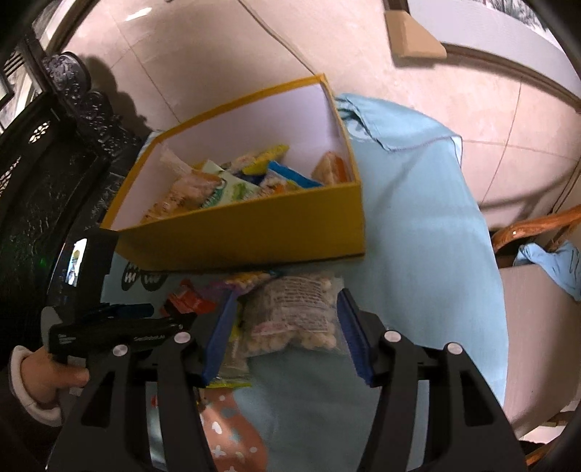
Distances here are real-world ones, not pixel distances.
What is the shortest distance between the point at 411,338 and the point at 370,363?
140mm

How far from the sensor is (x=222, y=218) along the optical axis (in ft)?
0.55

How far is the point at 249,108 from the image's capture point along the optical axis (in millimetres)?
297

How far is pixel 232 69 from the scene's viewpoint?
320mm

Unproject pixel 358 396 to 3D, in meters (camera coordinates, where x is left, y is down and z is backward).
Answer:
(-0.062, 0.142, -0.154)

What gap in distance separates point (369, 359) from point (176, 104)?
542 mm

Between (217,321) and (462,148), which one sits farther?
(462,148)

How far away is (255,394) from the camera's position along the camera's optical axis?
0.18 metres

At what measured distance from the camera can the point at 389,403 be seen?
0.04m

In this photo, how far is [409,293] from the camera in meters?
0.19

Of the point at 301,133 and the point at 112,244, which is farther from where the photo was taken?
the point at 301,133

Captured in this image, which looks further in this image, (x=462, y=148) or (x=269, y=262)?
(x=462, y=148)

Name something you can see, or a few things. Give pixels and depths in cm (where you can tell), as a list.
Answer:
- small cardboard box [242, 233]: 18.6 cm
- blue cloth [552, 265]
- wooden chair [534, 229]

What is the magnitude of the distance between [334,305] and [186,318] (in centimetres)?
14.7

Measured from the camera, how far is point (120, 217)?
0.857ft

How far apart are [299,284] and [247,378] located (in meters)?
0.11

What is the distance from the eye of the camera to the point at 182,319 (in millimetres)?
190

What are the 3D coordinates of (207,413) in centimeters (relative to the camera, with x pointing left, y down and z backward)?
(8.9, 19.4, -17.6)
